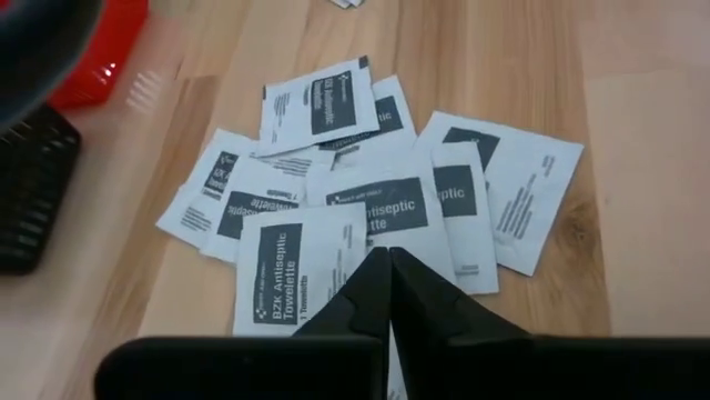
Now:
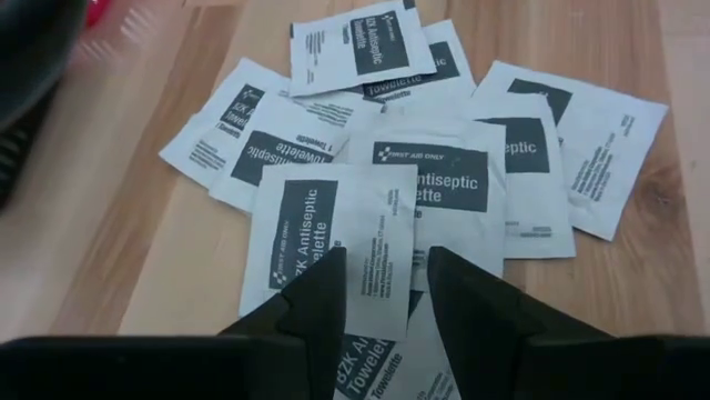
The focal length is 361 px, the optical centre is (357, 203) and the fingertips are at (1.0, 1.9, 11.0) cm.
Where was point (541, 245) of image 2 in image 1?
[470, 282]
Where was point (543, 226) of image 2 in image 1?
[471, 264]
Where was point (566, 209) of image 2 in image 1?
[492, 248]
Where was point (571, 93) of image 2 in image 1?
[499, 138]
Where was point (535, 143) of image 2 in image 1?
[463, 189]
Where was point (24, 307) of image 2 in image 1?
[53, 348]
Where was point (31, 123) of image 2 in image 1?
[56, 192]
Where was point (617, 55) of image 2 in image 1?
[542, 98]
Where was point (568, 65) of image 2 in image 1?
[500, 110]
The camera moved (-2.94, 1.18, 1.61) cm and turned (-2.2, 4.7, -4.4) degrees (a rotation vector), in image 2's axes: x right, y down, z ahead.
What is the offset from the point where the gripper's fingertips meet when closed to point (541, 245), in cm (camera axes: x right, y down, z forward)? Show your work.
Same point in image 1: (470, 282)
Lens distortion: small
Corrected for the turn = (470, 282) rotated by (2.2, -4.7, 4.4) degrees = (432, 273)
Disparity in x = 432 − 541 = -109 px
Pixels from centre = 432 − 357 = 75 px
Depth = (focal length × move right − pixels from centre × move ahead) ÷ disparity = (361 × (-2.94) − 75 × 1.61) ÷ (-109) = (-1061.34 − 120.75) ÷ (-109) = -1182.09 ÷ (-109) = 10.8 cm
Right of the camera = (x − centre x) × depth ÷ focal length = (541 − 357) × 10.8 ÷ 361 = 5.5 cm
Down from the camera = (y − centre y) × depth ÷ focal length = (245 − 203) × 10.8 ÷ 361 = 1.3 cm
From the fingertips = (right, down, depth) − fingertips = (5.5, 1.3, 10.8) − (1.0, 1.9, 11.0) = (4.5, -0.6, -0.2) cm
If I closed now, would that point be between the fingertips? maybe
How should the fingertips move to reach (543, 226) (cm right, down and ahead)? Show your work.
Same point in image 1: (471, 264)
Lens distortion: small
Corrected for the turn = (471, 264) rotated by (2.2, -4.7, 4.4) degrees = (434, 256)
Disparity in x = 434 − 543 = -109 px
Pixels from centre = 434 − 357 = 77 px
Depth = (focal length × move right − pixels from centre × move ahead) ÷ disparity = (361 × (-2.94) − 77 × 1.61) ÷ (-109) = (-1061.34 − 123.97) ÷ (-109) = -1185.31 ÷ (-109) = 10.9 cm
Right of the camera = (x − centre x) × depth ÷ focal length = (543 − 357) × 10.9 ÷ 361 = 5.6 cm
Down from the camera = (y − centre y) × depth ÷ focal length = (226 − 203) × 10.9 ÷ 361 = 0.7 cm
From the fingertips = (right, down, depth) − fingertips = (5.6, 0.7, 10.9) − (1.0, 1.9, 11.0) = (4.6, -1.2, -0.1) cm
If I closed now, would that point be between the fingertips? maybe
